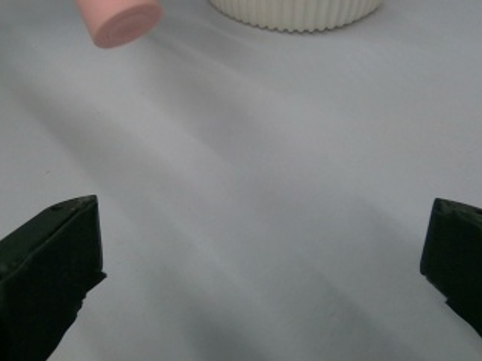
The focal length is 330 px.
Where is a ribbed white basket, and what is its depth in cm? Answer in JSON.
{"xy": [293, 15], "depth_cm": 22.0}
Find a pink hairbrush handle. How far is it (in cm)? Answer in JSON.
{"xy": [118, 18], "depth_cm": 13.0}
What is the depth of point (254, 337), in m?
0.11
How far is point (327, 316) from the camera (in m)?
0.12
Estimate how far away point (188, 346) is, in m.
0.11
